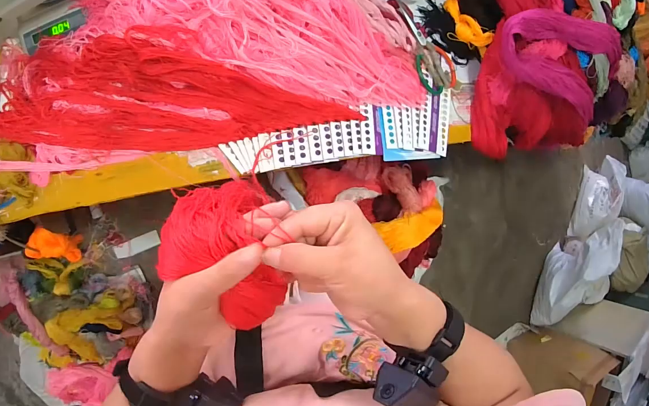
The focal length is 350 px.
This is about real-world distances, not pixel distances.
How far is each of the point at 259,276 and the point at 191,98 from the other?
38.6 cm

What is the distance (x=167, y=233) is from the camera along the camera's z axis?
229 mm

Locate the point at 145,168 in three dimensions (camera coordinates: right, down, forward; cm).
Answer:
(-30.4, -6.0, 54.4)

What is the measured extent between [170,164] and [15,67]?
36.5 cm

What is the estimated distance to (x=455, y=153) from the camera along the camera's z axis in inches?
59.17

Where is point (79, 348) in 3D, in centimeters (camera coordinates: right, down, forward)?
(-78.5, 50.3, 88.4)

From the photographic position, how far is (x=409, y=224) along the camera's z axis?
999 mm

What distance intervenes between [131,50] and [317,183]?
0.764 meters

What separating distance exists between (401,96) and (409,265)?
57.7 centimetres

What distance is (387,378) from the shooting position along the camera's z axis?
22.5 centimetres

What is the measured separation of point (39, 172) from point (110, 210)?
0.605 metres

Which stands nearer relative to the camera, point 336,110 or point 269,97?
point 269,97

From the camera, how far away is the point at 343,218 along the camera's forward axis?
0.764 ft

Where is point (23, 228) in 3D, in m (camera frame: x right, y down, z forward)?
(-0.765, 0.073, 0.656)

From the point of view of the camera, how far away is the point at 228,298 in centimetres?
23.2

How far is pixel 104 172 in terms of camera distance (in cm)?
51.6

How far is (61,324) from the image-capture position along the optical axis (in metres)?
0.838

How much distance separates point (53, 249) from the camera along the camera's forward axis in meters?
0.653

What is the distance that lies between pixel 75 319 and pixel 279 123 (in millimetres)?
890
